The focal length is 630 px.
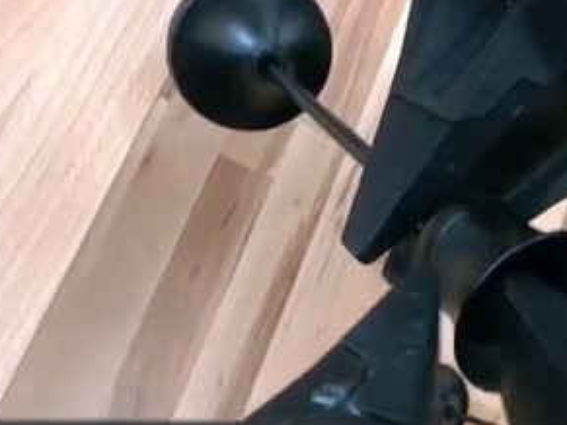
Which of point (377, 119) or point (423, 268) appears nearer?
point (423, 268)

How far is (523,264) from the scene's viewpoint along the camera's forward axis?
4.07 inches

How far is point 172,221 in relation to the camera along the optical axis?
458 millimetres

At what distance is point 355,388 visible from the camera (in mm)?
65

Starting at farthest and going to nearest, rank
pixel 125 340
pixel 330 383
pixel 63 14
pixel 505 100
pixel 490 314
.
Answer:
pixel 125 340, pixel 63 14, pixel 505 100, pixel 490 314, pixel 330 383

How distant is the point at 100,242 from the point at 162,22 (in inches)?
7.02

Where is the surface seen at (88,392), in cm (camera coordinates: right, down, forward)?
(-12.0, 11.4, 43.3)

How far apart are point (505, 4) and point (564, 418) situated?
3.88 inches

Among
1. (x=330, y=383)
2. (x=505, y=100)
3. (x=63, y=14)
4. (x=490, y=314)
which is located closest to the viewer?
(x=330, y=383)

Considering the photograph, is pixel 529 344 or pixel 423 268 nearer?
pixel 529 344

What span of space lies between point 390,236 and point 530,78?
0.147 feet

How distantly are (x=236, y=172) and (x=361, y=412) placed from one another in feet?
1.37

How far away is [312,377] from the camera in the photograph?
0.07 m

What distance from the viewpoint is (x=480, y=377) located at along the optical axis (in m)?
0.10

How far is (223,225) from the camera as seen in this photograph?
468 mm

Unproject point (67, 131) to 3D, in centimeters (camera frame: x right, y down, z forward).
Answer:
(-9.2, -3.6, 30.0)

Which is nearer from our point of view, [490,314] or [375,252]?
[490,314]

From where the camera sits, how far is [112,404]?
1.431 feet

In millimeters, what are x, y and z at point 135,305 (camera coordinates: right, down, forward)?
(-94, 61, 446)

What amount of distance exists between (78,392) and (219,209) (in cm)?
14.6

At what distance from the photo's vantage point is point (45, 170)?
0.30 metres

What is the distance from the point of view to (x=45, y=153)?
29.7 cm

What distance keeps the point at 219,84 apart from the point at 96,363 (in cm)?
24.5
